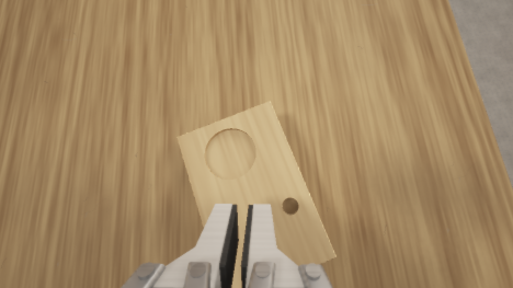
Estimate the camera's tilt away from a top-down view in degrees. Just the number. 14
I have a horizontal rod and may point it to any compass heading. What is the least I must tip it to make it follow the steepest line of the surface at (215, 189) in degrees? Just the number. 0
